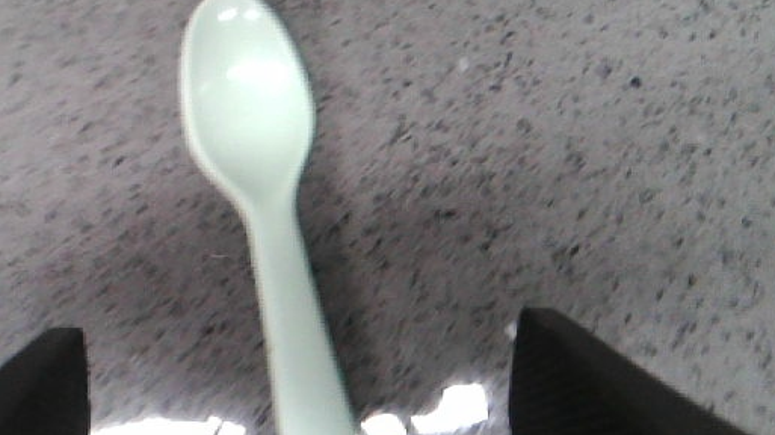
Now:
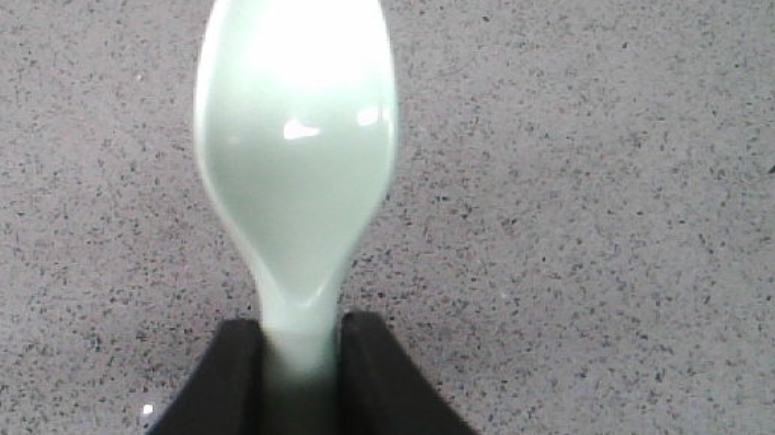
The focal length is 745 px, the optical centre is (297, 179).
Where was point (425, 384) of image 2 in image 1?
on the gripper
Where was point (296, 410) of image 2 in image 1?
moved
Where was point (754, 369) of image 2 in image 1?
out of view
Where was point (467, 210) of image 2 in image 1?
[489, 232]
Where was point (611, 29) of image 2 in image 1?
out of view
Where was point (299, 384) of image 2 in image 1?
moved
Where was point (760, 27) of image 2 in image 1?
out of view
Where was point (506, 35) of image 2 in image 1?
out of view
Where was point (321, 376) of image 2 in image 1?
moved
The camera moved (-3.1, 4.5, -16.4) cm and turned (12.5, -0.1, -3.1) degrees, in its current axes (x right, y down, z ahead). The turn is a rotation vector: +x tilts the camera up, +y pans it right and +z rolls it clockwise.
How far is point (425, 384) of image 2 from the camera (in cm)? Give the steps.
Match in image 1: it moves with the camera, so can't triangulate
Depth by eye ≈ 9.4 cm
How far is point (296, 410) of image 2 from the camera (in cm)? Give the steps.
Match in image 1: it moved, so can't triangulate
Depth by eye ≈ 11.2 cm
